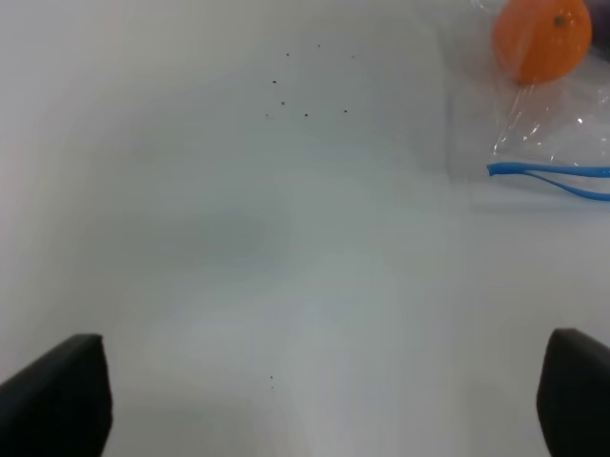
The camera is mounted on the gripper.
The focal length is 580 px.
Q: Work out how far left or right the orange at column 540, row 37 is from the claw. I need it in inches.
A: Roughly 7.4 inches to the right.
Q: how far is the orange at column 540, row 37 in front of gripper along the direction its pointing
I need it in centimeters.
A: That'd be 39.8 centimeters.
